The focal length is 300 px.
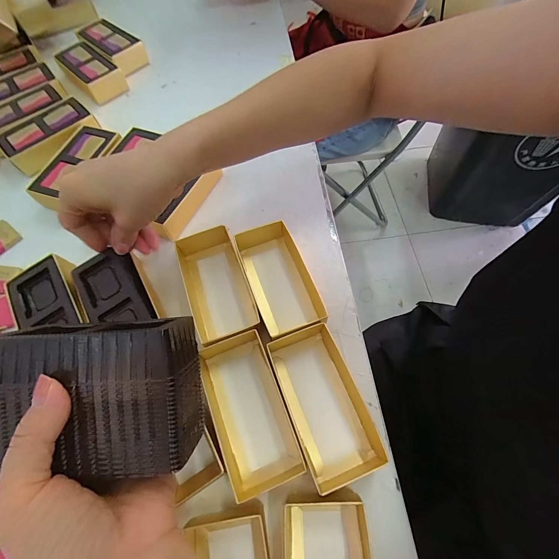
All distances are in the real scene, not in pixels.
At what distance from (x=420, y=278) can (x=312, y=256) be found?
0.90 m

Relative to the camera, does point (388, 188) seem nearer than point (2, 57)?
No

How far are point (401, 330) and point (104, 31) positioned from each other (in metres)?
0.67

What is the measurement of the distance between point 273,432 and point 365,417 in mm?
81

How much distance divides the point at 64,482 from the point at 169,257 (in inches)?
8.77

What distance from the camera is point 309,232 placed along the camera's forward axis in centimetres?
34.1

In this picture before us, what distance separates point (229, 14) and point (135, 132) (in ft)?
1.06

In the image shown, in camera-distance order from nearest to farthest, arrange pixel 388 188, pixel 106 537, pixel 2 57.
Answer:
pixel 106 537 < pixel 2 57 < pixel 388 188

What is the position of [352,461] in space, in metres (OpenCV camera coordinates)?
(0.059, 0.147, 0.241)

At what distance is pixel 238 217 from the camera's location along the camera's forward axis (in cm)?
35.3

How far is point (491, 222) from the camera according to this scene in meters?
1.22

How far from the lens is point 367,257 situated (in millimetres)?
1128

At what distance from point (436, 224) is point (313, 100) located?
1.10 m

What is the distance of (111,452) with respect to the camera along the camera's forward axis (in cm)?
15.8

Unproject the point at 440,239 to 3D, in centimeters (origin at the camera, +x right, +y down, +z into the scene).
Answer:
(62.4, -15.4, 115.4)

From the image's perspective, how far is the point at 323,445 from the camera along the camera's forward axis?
24.9cm

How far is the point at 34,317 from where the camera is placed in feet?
0.90

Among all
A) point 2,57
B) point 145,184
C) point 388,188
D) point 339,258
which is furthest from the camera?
point 388,188

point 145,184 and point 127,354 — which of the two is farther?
point 145,184

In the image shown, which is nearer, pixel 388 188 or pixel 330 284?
pixel 330 284

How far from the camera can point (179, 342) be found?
180 millimetres

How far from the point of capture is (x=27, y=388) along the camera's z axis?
6.32 inches

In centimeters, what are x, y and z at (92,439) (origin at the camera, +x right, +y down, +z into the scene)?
(-10.0, 8.5, 15.9)
